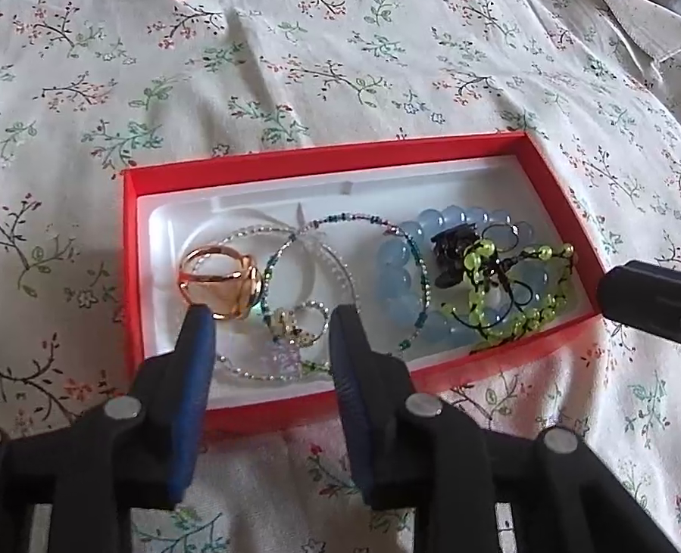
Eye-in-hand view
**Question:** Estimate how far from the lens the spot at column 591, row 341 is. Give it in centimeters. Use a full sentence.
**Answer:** In camera coordinates, the spot at column 591, row 341 has a depth of 21.0 cm.

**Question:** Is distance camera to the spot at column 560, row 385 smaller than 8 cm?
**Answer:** no

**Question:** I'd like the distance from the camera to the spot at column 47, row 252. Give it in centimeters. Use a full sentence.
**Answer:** From the lens, the spot at column 47, row 252 is about 18.2 cm away.

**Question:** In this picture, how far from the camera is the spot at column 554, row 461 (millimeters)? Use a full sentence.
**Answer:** The spot at column 554, row 461 has a depth from the camera of 68 mm.

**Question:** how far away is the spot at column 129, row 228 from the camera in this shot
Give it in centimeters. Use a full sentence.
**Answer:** From the lens, the spot at column 129, row 228 is about 14.3 cm away.

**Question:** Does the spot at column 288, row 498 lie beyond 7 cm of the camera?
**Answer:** yes

